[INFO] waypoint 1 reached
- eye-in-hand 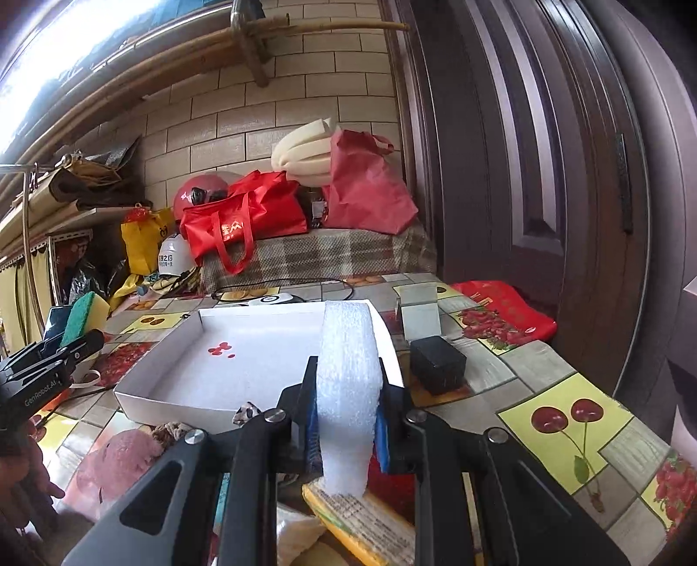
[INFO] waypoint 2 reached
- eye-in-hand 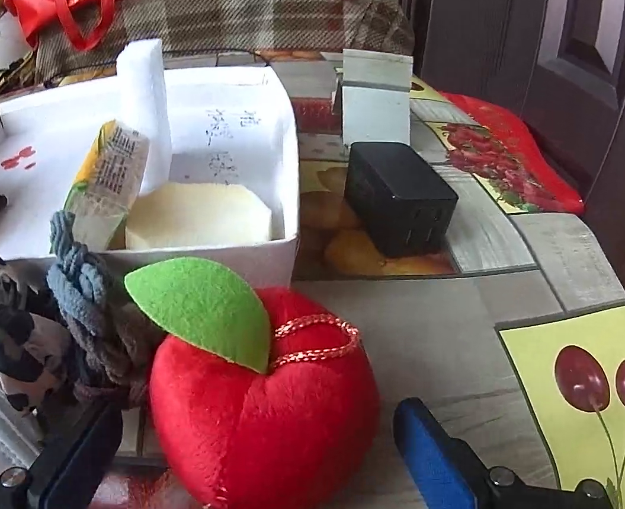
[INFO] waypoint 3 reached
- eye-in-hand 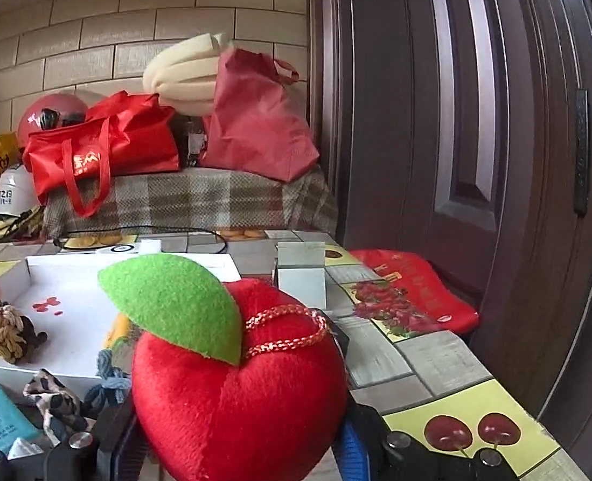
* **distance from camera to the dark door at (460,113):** 641 mm
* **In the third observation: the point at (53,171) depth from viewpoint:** 634 mm
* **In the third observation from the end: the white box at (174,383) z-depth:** 281 mm
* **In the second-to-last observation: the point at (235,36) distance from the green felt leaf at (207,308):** 653 mm
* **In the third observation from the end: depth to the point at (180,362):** 333 mm
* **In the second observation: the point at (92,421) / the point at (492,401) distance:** 148 mm
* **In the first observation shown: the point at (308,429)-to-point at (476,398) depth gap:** 165 mm
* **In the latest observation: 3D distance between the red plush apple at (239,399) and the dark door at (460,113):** 762 mm
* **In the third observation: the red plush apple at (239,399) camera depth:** 71 mm
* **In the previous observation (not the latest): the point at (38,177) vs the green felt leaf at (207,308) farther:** The point at (38,177)
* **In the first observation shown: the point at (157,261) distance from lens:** 865 mm
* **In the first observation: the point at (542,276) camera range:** 557 mm
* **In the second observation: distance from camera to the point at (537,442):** 117 mm
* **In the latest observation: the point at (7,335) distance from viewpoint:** 195 mm
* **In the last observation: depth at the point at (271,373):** 77 mm
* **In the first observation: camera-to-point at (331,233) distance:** 782 mm
